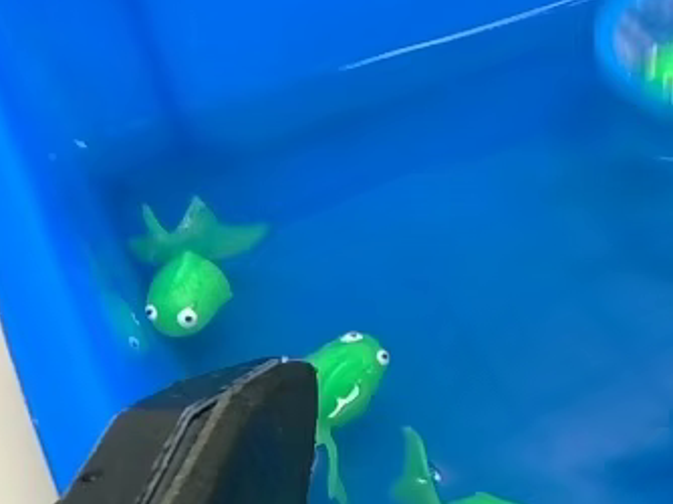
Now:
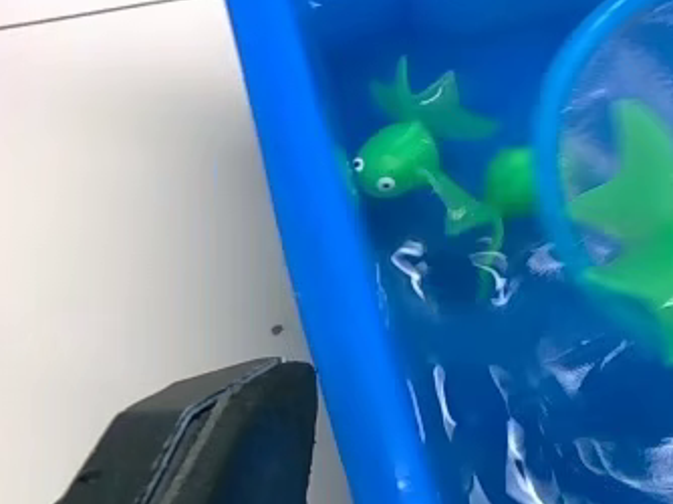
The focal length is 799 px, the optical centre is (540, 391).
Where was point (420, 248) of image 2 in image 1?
hidden
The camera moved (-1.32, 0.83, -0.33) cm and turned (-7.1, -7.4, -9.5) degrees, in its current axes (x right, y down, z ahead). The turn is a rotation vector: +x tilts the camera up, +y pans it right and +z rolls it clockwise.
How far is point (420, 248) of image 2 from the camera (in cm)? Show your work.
In image 1: hidden, so can't triangulate
Depth by eye ≈ 16.5 cm
